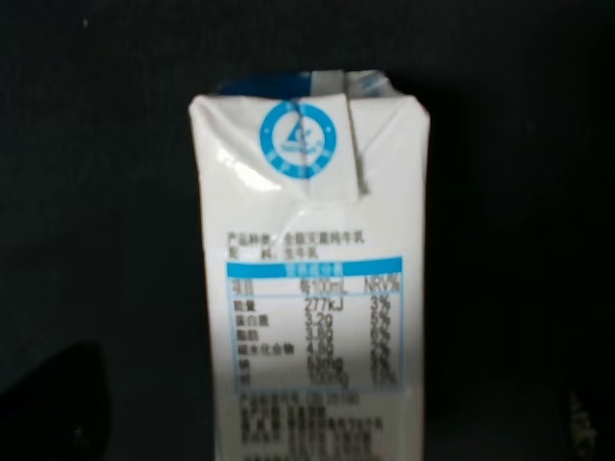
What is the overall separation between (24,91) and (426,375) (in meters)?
0.144

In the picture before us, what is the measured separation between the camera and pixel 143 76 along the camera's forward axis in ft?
0.525

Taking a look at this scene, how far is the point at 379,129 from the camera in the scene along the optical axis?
0.103 metres

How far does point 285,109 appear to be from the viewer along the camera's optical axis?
0.104 m

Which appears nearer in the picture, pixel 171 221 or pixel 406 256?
pixel 406 256

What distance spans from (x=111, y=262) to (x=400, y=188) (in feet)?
0.341

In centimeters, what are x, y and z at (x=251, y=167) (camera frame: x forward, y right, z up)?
(10.3, -1.0, 1.1)

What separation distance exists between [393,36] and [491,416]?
4.81 inches

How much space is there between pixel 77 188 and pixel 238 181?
0.084 meters

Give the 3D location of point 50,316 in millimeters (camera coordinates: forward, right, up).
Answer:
(179, -78, -27)

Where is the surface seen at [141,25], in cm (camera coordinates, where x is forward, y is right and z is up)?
(15.7, -4.4, 5.4)

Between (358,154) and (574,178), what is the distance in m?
0.094

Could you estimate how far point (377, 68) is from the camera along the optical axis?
0.524 feet

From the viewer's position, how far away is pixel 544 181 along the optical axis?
0.169m

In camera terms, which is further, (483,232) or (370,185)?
(483,232)

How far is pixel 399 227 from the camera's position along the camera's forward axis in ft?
0.346

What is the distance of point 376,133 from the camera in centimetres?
10.3

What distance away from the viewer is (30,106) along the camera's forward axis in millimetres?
162

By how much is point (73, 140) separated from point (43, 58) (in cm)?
2.3

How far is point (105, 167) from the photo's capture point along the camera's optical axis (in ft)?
0.548

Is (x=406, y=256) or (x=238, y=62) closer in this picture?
(x=406, y=256)
